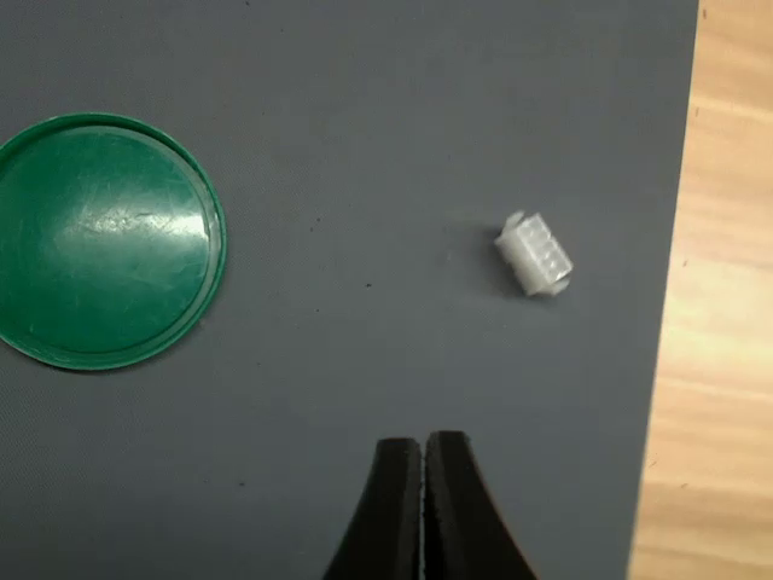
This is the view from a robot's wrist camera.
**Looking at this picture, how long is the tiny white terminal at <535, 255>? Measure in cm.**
About 3.2cm.

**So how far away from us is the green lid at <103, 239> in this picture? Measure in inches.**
About 9.9in.

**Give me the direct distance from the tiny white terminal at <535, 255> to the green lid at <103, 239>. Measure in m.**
About 0.148m.

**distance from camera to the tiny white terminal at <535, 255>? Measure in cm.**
About 25.2cm.

